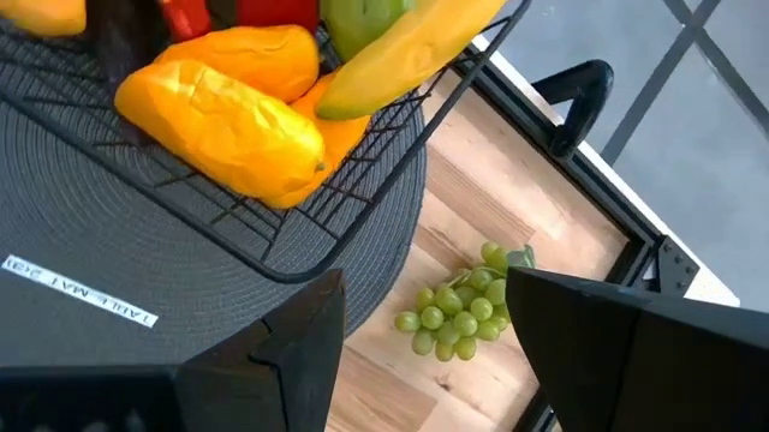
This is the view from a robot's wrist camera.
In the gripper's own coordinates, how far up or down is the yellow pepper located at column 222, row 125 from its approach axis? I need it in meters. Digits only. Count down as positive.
-0.029
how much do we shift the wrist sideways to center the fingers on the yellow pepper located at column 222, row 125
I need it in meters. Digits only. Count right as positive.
-0.099
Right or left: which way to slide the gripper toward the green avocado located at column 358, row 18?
left
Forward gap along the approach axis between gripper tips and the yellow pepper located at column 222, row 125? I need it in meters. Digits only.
0.111
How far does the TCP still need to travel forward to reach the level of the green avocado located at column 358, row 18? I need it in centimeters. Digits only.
17.9
